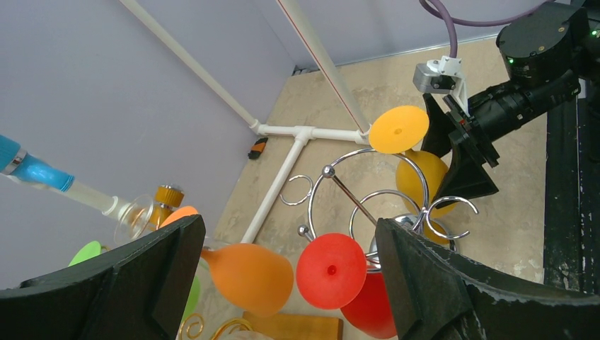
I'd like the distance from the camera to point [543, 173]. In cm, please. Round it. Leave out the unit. 49
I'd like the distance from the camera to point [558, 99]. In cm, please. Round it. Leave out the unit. 34
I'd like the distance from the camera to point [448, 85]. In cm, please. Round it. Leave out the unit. 35
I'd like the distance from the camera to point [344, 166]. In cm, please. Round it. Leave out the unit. 70
